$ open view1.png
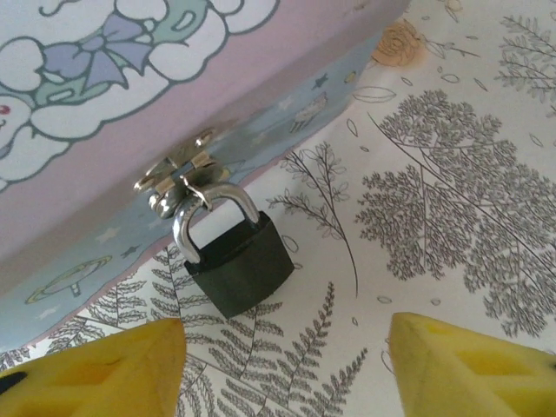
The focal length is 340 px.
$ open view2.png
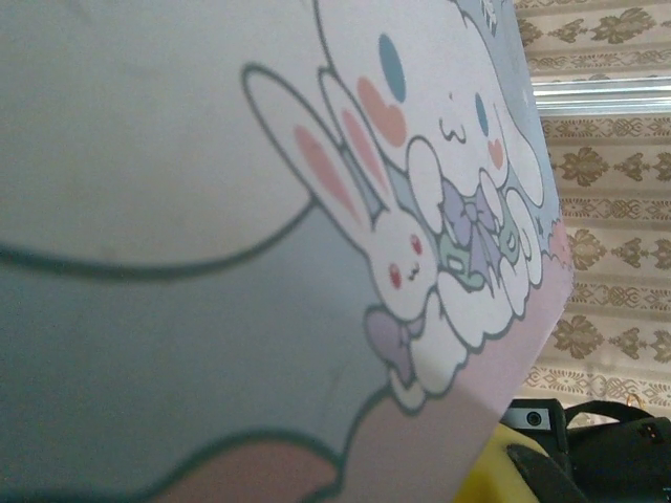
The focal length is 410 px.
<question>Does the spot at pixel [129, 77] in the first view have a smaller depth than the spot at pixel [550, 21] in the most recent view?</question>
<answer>Yes</answer>
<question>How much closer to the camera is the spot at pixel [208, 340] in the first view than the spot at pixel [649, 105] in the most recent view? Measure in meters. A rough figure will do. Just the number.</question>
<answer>0.53</answer>
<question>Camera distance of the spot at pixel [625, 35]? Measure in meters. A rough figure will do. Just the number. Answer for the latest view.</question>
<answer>0.56</answer>
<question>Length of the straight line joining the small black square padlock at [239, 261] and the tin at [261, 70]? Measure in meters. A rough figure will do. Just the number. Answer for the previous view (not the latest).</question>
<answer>0.06</answer>
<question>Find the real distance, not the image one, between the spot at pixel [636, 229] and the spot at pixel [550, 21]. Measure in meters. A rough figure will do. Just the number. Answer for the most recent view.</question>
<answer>0.34</answer>
